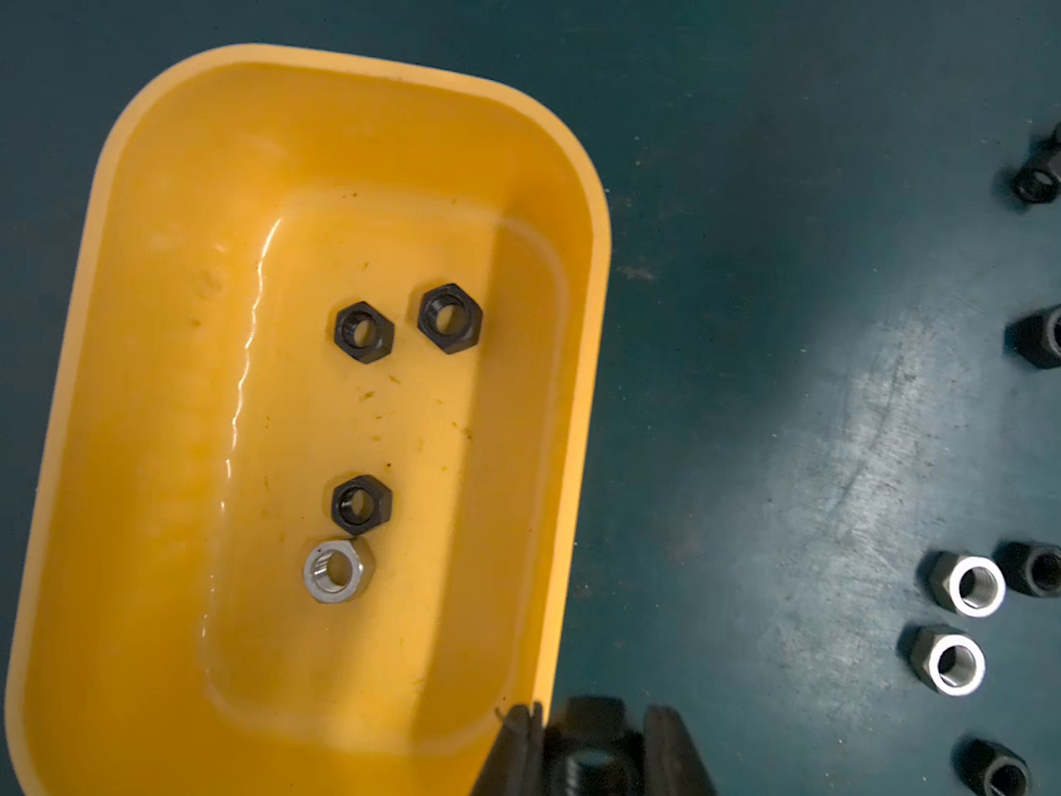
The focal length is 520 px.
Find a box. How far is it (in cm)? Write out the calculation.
Location: (130, 400)
Opposite edges: (47, 438), (575, 521)
Size in the image = √((575 − 47)² + (521 − 438)²) = 534 px
Actual size ≈ 16.5 cm
Distance = focal length × actual size / size in the image = 520 × 16.5 / 534 = 16.1 cm
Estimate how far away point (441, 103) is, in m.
0.170
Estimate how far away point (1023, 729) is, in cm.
22.5
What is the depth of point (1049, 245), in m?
0.232
